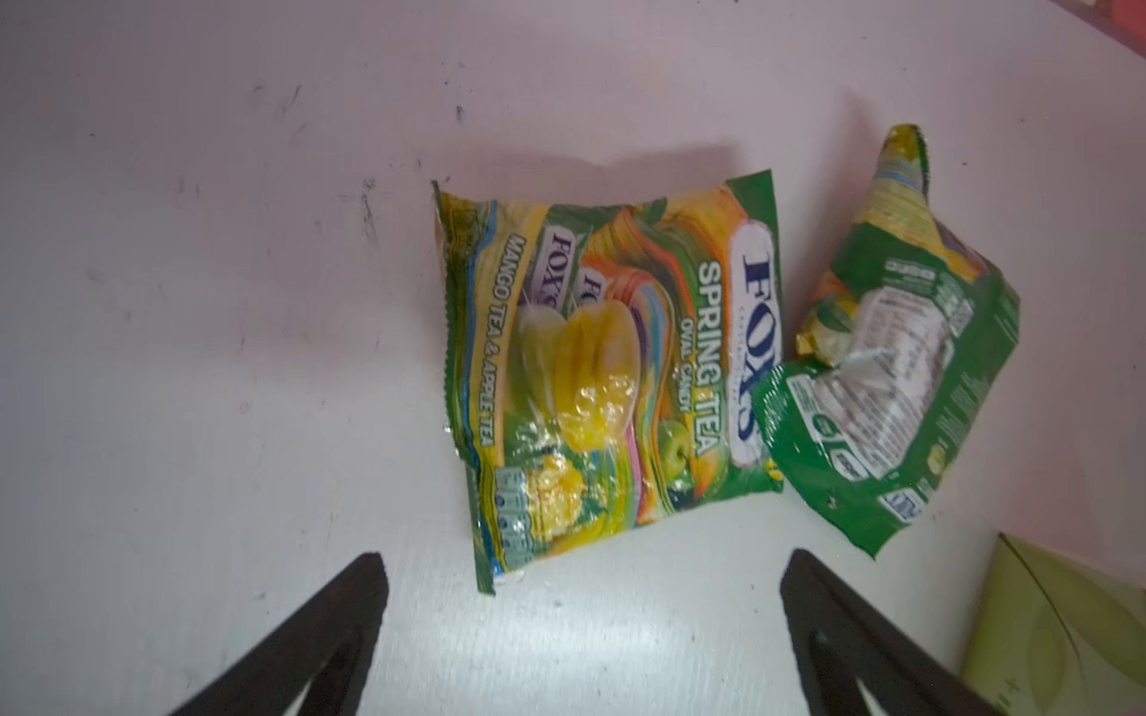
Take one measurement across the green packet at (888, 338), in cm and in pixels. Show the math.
Physical span ≈ 9.3 cm
Edges: (814, 299), (988, 390)
Apparent span = √((988 − 814)² + (390 − 299)²) = 196 px
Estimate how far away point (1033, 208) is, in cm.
24.5
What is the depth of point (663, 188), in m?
0.183
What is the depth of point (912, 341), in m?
0.158
